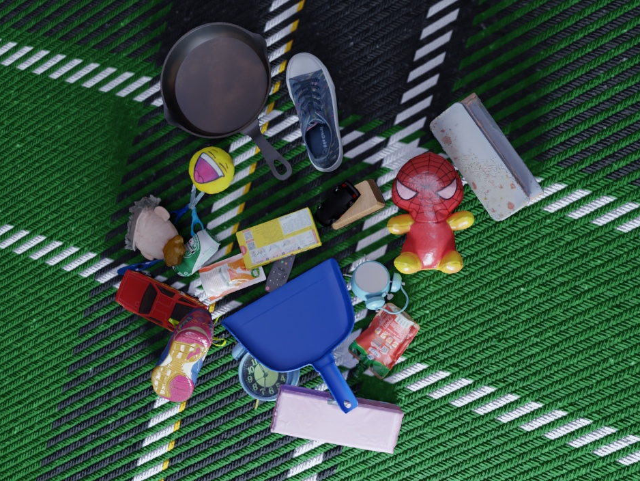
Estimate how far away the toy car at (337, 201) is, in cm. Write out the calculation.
Opposite edges: (317, 221), (353, 184)
True size parallel to the image plane: about 9.3 cm
Apparent size = sqrt((353 - 317)^2 + (221 - 184)^2) = 52 px
Focal length: about 630 px
Depth = focal length * true size / apparent size = 630 * 9.3 / 52 = 112.7 cm
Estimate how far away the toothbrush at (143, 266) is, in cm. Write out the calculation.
Opposite edges: (116, 272), (163, 261)
True size parallel to the image plane: about 9.8 cm
Apparent size = sqrt((163 - 116)^2 + (272 - 261)^2) = 48 px
Depth = focal length * true size / apparent size = 630 * 9.8 / 48 = 128.6 cm
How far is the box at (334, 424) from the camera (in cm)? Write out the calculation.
Opposite edges: (275, 408), (399, 430)
True size parallel to the image plane: about 23.2 cm
Apparent size = sqrt((399 - 275)^2 + (430 - 408)^2) = 126 px
Depth = focal length * true size / apparent size = 630 * 23.2 / 126 = 116.0 cm
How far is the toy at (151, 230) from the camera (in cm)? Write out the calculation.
Opposite edges: (153, 195), (153, 260)
True size parallel to the image plane: about 12.8 cm
Apparent size = 260 - 195 = 65 px
Depth = focal length * true size / apparent size = 630 * 12.8 / 65 = 124.1 cm
